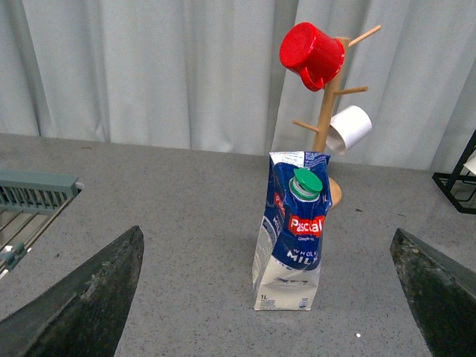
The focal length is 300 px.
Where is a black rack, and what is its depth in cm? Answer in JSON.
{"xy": [445, 181], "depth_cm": 66.6}
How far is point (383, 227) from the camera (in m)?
0.53
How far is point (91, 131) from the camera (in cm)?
72.7
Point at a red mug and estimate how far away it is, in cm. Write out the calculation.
Pixel: (314, 55)
Opposite edges: (289, 32), (335, 75)
Apparent span = √((335 - 289)² + (75 - 32)²) = 63 px
Actual span ≈ 9.1 cm
Distance = focal length · actual span / apparent span = 300 · 9.1 / 63 = 43.3 cm
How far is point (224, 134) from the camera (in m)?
0.71
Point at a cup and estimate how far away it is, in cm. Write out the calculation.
Pixel: (351, 124)
Opposite edges: (327, 145), (364, 112)
Apparent span = √((364 - 327)² + (145 - 112)²) = 50 px
Actual span ≈ 8.7 cm
Distance = focal length · actual span / apparent span = 300 · 8.7 / 50 = 52.2 cm
